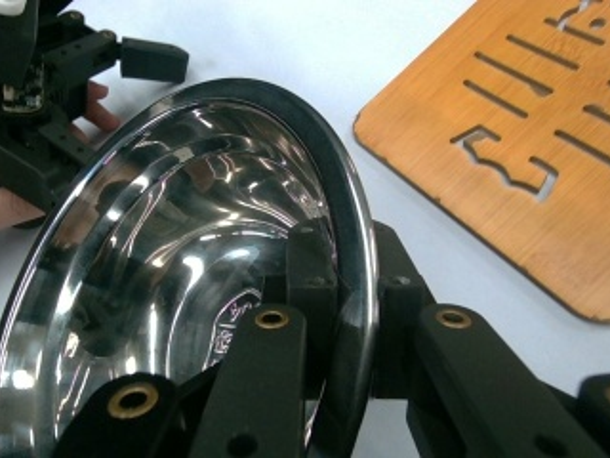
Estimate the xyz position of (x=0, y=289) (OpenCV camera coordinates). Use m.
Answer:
(-0.197, 0.039, 0.267)

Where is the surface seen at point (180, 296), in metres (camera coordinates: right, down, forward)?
(-0.052, 0.028, 0.173)

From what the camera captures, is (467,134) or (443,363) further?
(467,134)

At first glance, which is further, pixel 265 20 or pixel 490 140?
pixel 265 20

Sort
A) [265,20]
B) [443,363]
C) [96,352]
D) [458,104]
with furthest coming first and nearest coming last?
[265,20] → [458,104] → [96,352] → [443,363]

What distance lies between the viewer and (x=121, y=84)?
11.89 inches

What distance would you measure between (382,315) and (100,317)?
13.9 cm

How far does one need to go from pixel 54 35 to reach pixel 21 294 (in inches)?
6.01

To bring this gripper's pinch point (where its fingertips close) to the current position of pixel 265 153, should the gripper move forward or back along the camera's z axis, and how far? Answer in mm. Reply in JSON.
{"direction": "forward", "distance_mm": 29}

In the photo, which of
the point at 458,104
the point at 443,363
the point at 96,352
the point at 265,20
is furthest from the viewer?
the point at 265,20

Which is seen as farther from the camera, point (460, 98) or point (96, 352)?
point (460, 98)

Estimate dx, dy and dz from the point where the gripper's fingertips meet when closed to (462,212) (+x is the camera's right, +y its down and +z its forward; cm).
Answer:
(5.6, -1.3, 5.7)

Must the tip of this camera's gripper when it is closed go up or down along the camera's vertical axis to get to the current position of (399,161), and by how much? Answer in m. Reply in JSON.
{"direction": "up", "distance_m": 0.037}

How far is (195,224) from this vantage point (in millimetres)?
172

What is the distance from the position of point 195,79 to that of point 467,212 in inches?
7.78

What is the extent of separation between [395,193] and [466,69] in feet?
0.228

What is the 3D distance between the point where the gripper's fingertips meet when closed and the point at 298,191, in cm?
3.1

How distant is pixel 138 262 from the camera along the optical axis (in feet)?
0.578

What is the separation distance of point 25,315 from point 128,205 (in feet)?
0.192

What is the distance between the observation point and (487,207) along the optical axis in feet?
0.548

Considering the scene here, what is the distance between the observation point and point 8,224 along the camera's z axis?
22.3cm

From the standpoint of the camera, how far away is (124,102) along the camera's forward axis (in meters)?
0.292

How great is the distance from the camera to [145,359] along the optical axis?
16.9 centimetres

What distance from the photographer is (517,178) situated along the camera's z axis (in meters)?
0.167

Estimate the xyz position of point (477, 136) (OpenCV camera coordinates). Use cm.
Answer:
(7.5, -4.0, 18.0)

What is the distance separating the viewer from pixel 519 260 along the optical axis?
6.11 inches

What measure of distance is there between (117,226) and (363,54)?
155mm
